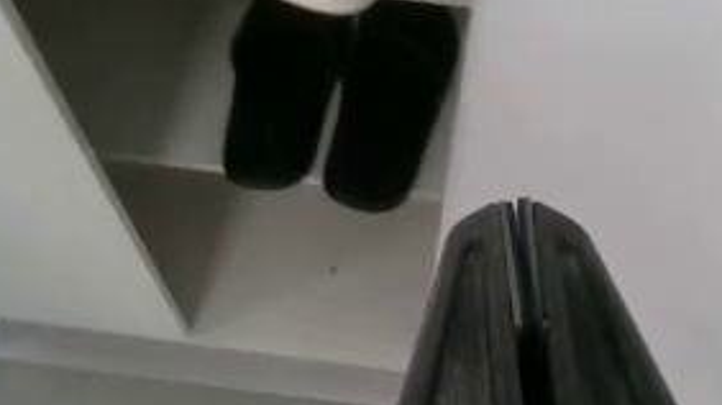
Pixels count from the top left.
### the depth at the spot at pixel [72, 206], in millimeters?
695 mm

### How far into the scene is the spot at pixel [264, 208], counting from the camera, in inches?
40 in

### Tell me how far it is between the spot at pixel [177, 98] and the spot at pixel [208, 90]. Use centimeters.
3 cm

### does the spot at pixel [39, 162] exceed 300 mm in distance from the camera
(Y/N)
Y

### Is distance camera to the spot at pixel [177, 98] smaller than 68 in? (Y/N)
Y

